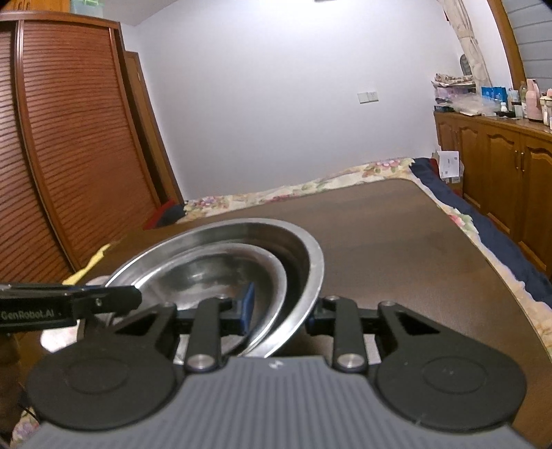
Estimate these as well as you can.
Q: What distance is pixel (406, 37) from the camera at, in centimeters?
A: approx. 153.3 centimeters
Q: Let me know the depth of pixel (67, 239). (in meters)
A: approx. 0.789 meters
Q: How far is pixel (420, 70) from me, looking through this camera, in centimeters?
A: approx. 164.7 centimeters
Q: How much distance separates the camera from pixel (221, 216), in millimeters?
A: approx. 501 millimeters
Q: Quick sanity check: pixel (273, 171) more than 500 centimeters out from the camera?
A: no
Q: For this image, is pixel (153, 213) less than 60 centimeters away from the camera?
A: no
